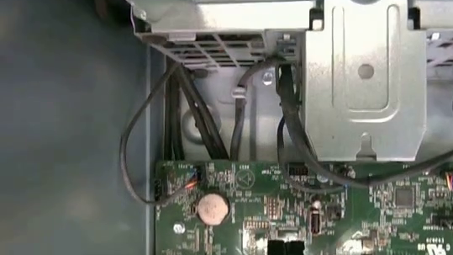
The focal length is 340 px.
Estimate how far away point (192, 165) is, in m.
0.219
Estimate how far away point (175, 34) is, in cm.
14.4
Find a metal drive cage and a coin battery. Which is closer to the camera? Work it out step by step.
Metal drive cage: pixel (366, 81), depth ≈ 13.3 cm
Coin battery: pixel (212, 209), depth ≈ 21.3 cm
Comparison: 13.3 < 21.3
Answer: metal drive cage
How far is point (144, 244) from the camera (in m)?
0.212
